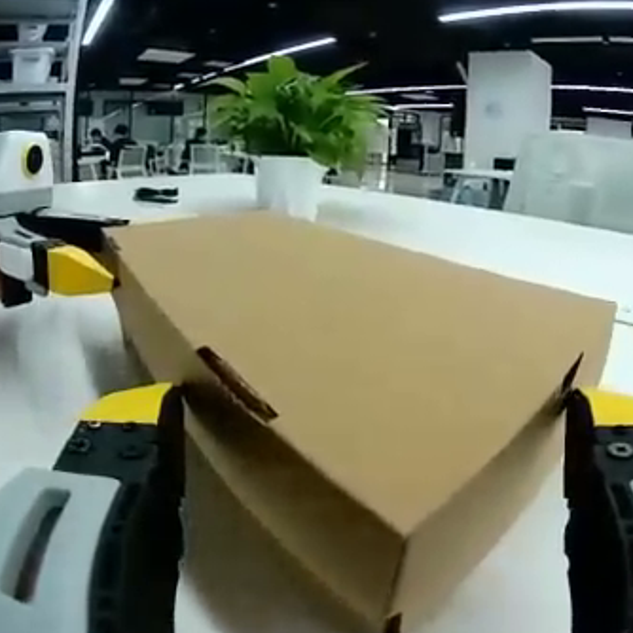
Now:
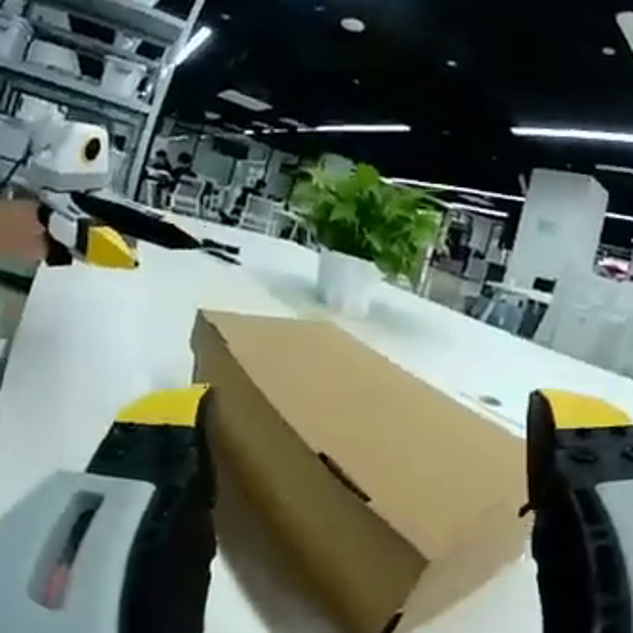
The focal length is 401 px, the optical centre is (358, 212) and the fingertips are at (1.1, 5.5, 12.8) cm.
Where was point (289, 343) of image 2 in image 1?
[198, 237]
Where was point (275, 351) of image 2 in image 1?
[178, 249]
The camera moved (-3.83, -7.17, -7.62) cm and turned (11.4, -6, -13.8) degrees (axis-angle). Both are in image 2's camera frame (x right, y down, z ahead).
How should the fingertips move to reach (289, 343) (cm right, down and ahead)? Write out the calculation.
Match in image 1: (198, 237)
Lens distortion: too large to triangulate
Depth ≈ 33.1 cm
Right of the camera ≈ -6.1 cm
Down from the camera ≈ 11.4 cm
Offset = (right, down, depth) - fingertips = (-6.1, 11.4, 33.1) - (1.1, 5.5, 12.8) = (-7.2, 5.9, 20.3) cm
Would closing now pinch that exact spot? no
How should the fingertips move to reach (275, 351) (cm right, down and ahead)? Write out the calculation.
Match in image 1: (178, 249)
Lens distortion: too large to triangulate
Depth ≈ 30.3 cm
Right of the camera ≈ -6.7 cm
Down from the camera ≈ 11.2 cm
Offset = (right, down, depth) - fingertips = (-6.7, 11.2, 30.3) - (1.1, 5.5, 12.8) = (-7.8, 5.7, 17.5) cm
Would closing now pinch that exact spot? no
